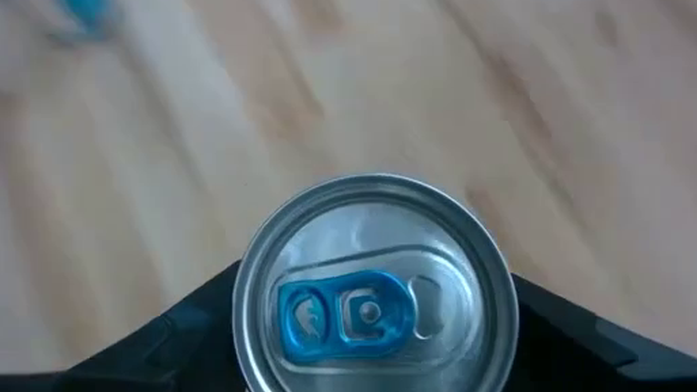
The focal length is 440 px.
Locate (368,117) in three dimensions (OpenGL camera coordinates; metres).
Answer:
(0.012, 0.048, -0.274)

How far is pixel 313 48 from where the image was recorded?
290 mm

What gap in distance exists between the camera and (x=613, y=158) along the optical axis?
0.255 m

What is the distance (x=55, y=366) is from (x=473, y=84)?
30.1 centimetres

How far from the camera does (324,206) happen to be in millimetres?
93

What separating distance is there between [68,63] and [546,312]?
1.121ft

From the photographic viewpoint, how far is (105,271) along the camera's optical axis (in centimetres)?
26.3

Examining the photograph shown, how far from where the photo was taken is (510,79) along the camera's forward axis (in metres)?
0.272

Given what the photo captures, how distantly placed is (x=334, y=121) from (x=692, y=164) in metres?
0.202

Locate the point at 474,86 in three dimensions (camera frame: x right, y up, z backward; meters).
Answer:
(0.076, 0.066, -0.273)

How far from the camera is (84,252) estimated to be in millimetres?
267

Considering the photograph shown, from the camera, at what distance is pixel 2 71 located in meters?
0.308

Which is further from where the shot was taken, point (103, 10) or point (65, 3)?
point (103, 10)

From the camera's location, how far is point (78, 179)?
11.04 inches

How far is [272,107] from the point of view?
281 mm

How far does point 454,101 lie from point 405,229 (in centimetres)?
19.9

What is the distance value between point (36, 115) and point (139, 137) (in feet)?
0.263

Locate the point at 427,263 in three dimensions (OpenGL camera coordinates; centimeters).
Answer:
(1.6, -1.4, -8.9)

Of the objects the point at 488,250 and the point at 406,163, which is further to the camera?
the point at 406,163

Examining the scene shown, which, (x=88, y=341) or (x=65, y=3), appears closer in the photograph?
(x=88, y=341)

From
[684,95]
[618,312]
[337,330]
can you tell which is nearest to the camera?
[337,330]

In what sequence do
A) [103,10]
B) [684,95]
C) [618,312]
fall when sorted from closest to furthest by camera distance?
[618,312] → [684,95] → [103,10]

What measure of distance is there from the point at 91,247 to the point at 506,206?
0.250m
